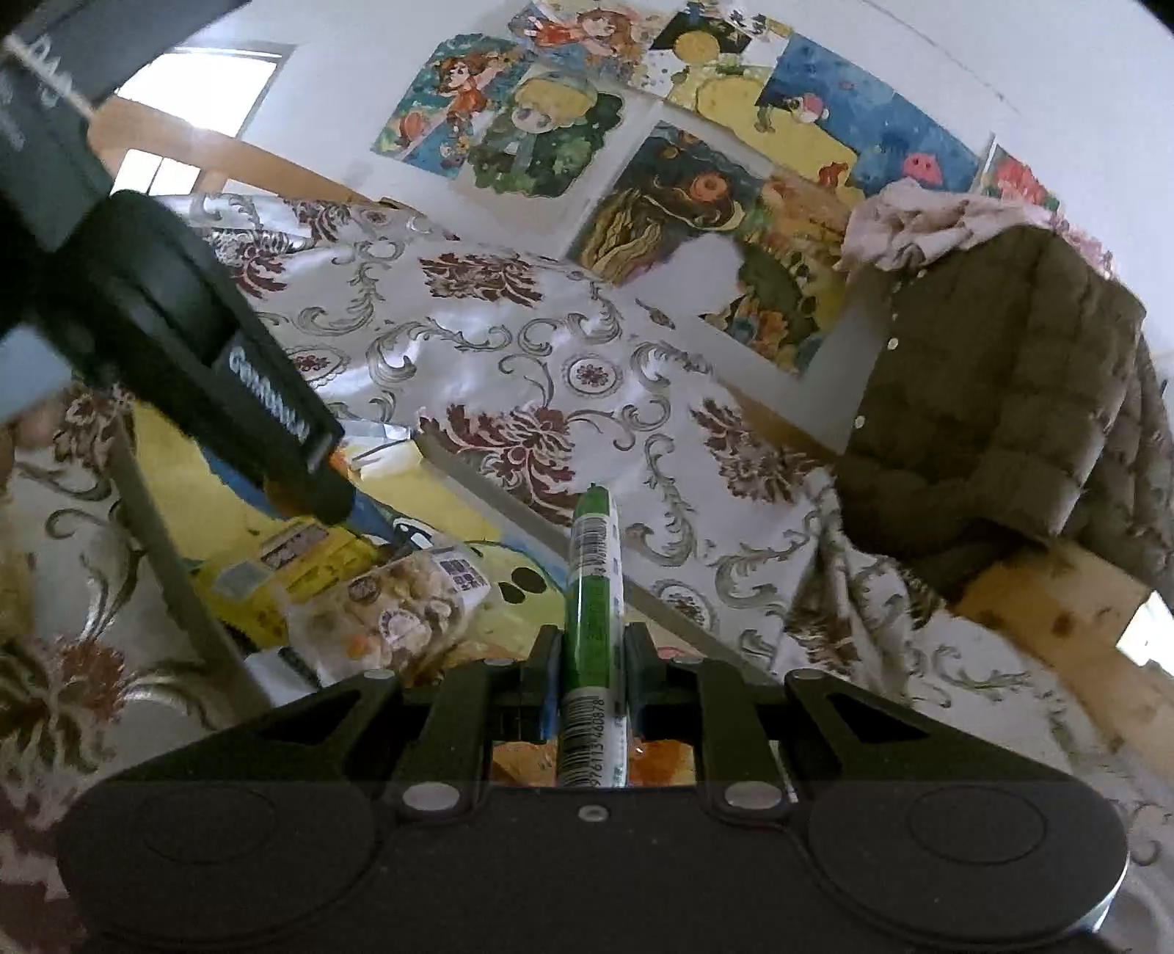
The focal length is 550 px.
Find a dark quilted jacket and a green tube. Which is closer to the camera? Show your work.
Dark quilted jacket: pixel (1012, 415), depth ≈ 52.7 cm
Green tube: pixel (593, 723), depth ≈ 11.1 cm
Comparison: 11.1 < 52.7
Closer to the camera: green tube
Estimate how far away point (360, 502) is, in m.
0.341
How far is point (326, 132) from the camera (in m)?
0.993
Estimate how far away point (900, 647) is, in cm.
41.2
